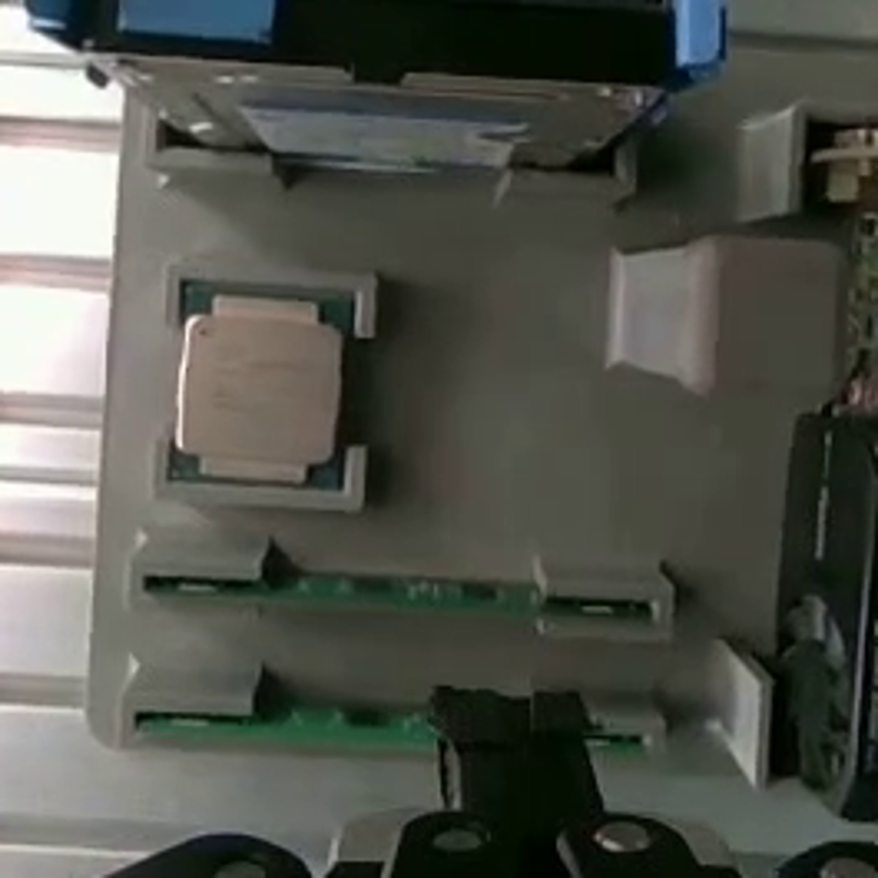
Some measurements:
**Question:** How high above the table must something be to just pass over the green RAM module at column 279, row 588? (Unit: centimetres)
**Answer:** Approx. 3 centimetres.

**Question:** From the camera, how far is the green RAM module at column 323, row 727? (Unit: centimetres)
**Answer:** Approx. 35 centimetres.

